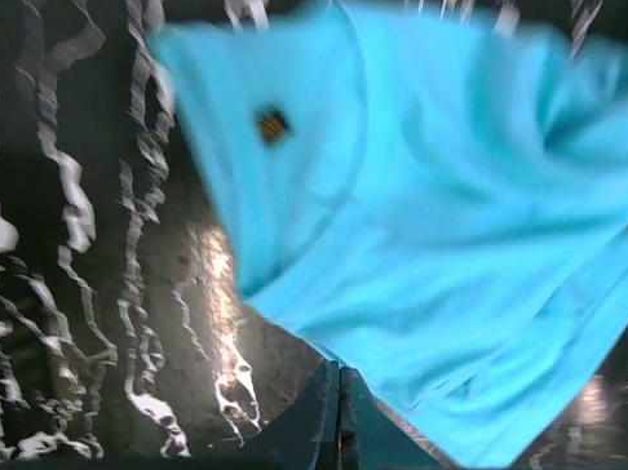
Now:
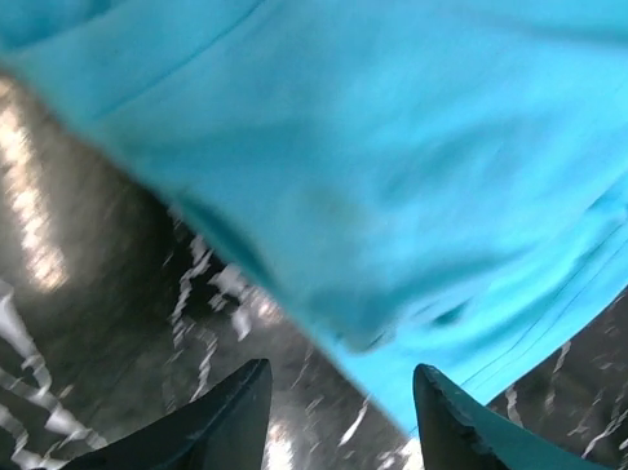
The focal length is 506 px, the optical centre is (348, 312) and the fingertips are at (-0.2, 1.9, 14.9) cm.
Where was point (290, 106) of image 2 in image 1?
[351, 299]
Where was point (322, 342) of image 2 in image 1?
[397, 407]
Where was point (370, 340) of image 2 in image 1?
[413, 404]
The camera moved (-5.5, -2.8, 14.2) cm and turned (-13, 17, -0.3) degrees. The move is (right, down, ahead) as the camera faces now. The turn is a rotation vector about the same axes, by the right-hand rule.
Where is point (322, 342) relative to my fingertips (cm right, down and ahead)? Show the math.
Match in image 1: (397, 407)
Lens distortion: small
Without the rotation = (397, 407) rotated by (13, -17, 0.3) degrees = (245, 291)
Disparity in x = 245 − 322 = -77 px
Pixels from centre = 245 − 348 = -103 px
Depth = (focal length × move right − pixels from centre × move ahead) / disparity = (506 × (-5.5) − (-103) × 14.2) / (-77) = (-2783 − (-1462.6)) / (-77) = -1320.4 / (-77) = 17.1 cm
Right of the camera = (x − centre x) × depth / focal length = (322 − 348) × 17.1 / 506 = -0.9 cm
Down from the camera = (y − centre y) × depth / focal length = (342 − 312) × 17.1 / 506 = 1.0 cm
From the fingertips = (right, down, depth) − fingertips = (-0.9, 1.0, 17.1) − (-0.2, 1.9, 14.9) = (-0.7, -0.9, 2.2) cm
Would closing now pinch that exact spot? no
